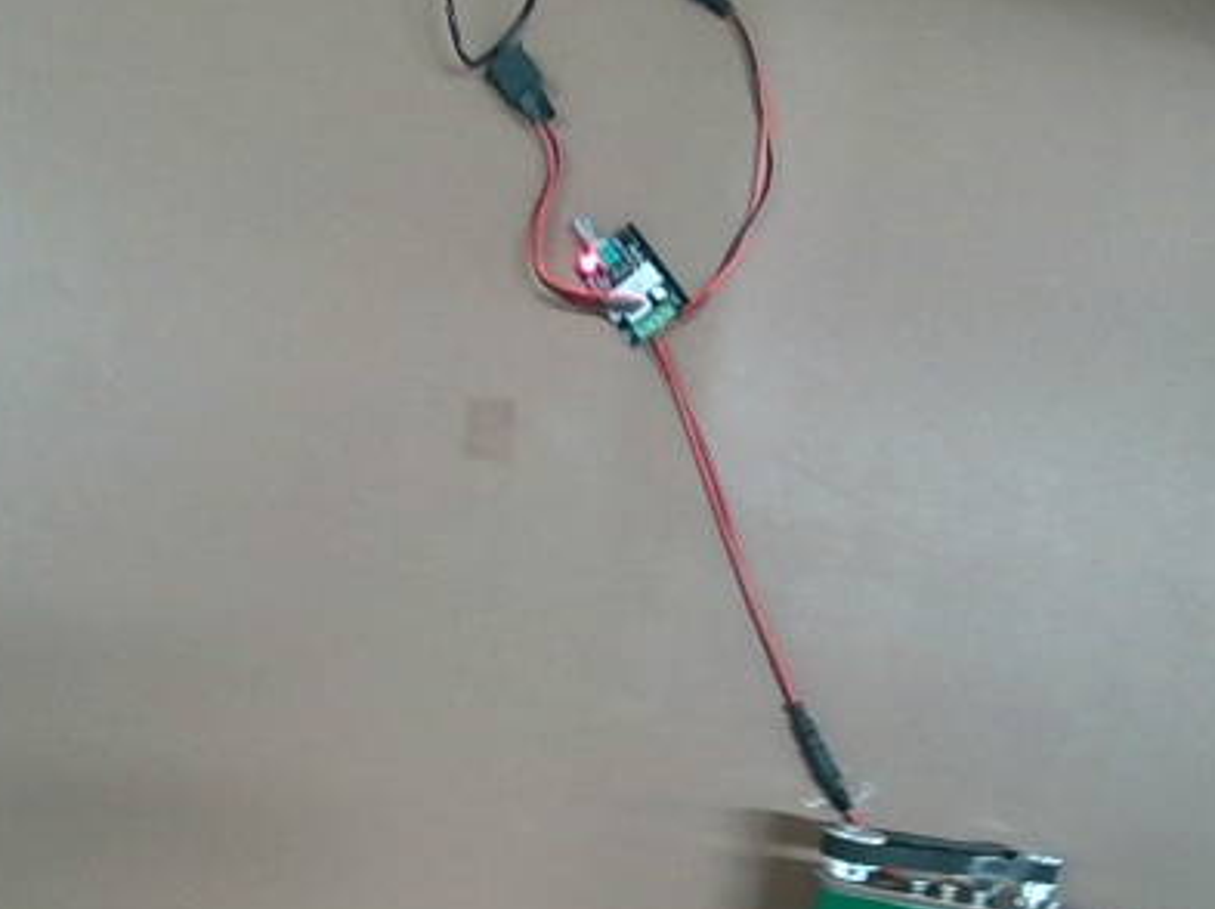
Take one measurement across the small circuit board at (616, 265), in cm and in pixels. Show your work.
Actual span ≈ 6.4 cm
Edges: (584, 221), (663, 328)
Apparent span = √((663 − 584)² + (328 − 221)²) = 133 px
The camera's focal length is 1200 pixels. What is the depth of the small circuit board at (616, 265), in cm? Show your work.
Depth = focal length × actual span ÷ apparent span = 1200 × 6.4 ÷ 133 = 57.7 cm
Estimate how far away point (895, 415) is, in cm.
58.3
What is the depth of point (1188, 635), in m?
0.593
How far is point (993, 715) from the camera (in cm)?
59.5
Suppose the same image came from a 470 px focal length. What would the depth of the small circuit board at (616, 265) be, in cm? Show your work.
Depth = focal length × actual span ÷ apparent span = 470 × 6.4 ÷ 133 = 22.6 cm
